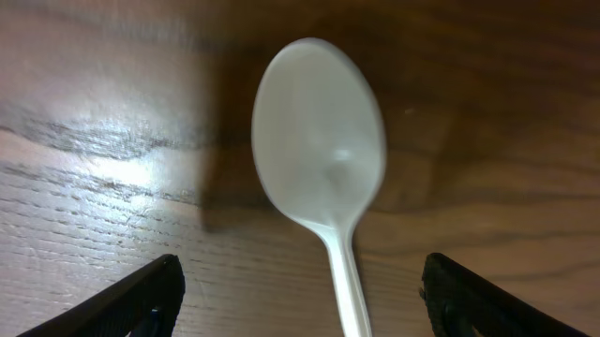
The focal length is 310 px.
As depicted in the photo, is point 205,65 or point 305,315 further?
point 305,315

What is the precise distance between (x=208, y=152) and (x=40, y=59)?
0.05 m

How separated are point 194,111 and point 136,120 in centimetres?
1.7

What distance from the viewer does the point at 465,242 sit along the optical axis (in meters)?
0.12

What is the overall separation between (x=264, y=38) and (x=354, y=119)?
0.03m

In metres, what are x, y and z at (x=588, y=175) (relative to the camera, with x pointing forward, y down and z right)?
(0.115, 0.003, 0.111)

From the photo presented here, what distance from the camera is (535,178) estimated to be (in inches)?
4.47

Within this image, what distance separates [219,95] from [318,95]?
0.094ft

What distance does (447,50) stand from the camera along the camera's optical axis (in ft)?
0.29

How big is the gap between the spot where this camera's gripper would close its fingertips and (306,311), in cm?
4.7

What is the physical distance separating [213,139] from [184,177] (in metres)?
0.02

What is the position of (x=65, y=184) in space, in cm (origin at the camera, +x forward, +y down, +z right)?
(9.7, 0.6, -7.4)

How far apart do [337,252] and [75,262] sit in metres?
0.10

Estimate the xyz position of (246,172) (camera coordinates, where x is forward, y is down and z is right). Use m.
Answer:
(0.101, 0.002, -0.017)

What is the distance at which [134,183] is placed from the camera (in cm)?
9.8

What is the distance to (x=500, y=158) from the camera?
0.11 metres

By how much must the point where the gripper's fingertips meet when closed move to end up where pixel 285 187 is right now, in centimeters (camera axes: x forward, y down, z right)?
(0.4, -2.8, -0.4)

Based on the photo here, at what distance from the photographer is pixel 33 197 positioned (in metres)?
0.10

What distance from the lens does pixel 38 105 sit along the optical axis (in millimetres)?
85

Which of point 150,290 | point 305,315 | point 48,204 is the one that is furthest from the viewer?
point 305,315

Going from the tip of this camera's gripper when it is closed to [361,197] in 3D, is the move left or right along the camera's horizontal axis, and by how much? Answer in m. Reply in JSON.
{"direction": "right", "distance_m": 0.022}

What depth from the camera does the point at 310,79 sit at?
3.36 inches

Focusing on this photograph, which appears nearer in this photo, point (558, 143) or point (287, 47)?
point (287, 47)

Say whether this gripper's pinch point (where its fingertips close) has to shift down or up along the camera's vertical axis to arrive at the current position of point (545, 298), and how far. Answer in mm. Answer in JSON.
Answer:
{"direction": "down", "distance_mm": 28}

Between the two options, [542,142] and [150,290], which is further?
[542,142]

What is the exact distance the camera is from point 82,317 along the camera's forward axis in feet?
0.19

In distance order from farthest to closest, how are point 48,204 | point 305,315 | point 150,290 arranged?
point 305,315
point 48,204
point 150,290
